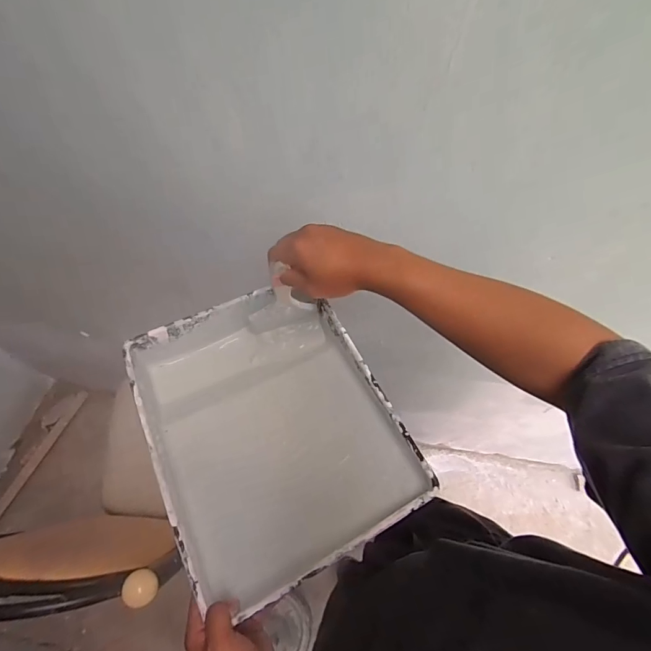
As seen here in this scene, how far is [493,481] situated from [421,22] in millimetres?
1487

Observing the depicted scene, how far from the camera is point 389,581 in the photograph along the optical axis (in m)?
0.462

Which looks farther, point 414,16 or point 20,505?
point 20,505

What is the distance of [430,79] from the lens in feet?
1.223

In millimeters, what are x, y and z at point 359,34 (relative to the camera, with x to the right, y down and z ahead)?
(29, -249, 350)

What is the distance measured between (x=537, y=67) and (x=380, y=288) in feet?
0.772

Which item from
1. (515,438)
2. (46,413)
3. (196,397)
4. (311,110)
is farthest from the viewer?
(46,413)

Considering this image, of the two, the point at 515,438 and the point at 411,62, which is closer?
the point at 411,62

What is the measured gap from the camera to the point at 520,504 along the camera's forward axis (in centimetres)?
143.1

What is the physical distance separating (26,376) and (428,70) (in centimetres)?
174.3

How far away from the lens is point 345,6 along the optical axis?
1.094 ft

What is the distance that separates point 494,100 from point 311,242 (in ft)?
0.725

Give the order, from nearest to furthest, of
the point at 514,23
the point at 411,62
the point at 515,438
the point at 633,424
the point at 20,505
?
the point at 633,424, the point at 514,23, the point at 411,62, the point at 515,438, the point at 20,505

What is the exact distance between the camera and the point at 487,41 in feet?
1.120

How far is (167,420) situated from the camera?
0.566 m

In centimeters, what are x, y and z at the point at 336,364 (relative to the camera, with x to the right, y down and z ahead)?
(1.6, 5.8, 59.8)

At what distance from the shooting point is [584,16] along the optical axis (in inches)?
12.31

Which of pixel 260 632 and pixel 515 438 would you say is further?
pixel 515 438

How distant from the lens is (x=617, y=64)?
34.3 cm

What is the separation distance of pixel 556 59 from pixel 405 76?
0.413 ft

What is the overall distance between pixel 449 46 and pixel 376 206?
0.653ft

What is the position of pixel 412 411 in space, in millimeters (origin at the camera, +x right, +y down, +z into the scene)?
(265, 261, 1242)

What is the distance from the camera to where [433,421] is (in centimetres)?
125.2
